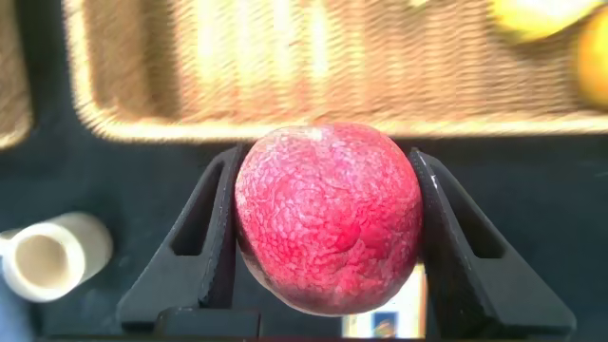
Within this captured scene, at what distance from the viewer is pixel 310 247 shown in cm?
8.5

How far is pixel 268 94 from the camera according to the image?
0.237 m

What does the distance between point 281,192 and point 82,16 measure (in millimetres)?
173

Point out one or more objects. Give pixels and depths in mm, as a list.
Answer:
- red apple (328, 217): 84 mm

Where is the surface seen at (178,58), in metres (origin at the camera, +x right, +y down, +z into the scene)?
(-0.094, -0.088, 0.233)

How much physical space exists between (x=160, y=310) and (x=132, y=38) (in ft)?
0.687

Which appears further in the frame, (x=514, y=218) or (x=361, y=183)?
(x=514, y=218)

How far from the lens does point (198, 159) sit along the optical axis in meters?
0.246

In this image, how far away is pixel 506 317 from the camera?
0.068 meters

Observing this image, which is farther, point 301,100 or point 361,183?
point 301,100

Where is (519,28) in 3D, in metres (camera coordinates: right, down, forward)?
(0.143, -0.097, 0.201)

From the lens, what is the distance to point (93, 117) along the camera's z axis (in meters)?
0.178

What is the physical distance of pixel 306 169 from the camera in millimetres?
89

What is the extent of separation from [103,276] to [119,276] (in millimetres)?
14

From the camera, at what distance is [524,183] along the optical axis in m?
0.239

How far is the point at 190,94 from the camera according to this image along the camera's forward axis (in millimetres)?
236
